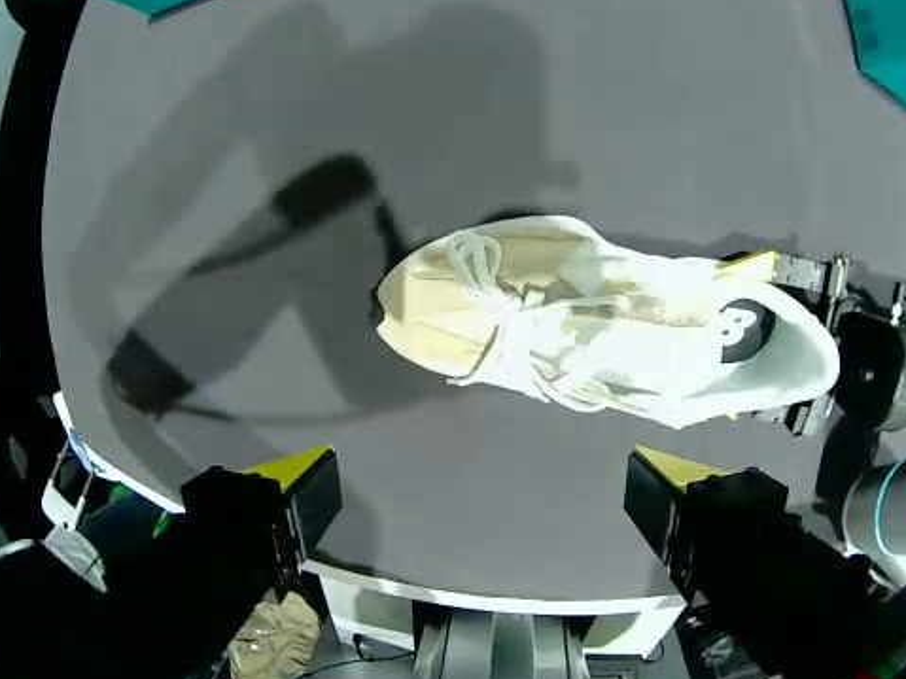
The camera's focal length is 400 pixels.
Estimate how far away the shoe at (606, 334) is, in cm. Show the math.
True size ≈ 8.8 cm
Endpoints: (589, 412), (625, 249)
Apparent size = sqrt((625 - 589)^2 + (412 - 249)^2) = 167 px
Depth = focal length * true size / apparent size = 400 * 8.8 / 167 = 21.1 cm
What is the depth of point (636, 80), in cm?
24.6
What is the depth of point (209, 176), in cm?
26.9
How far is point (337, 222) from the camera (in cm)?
27.7
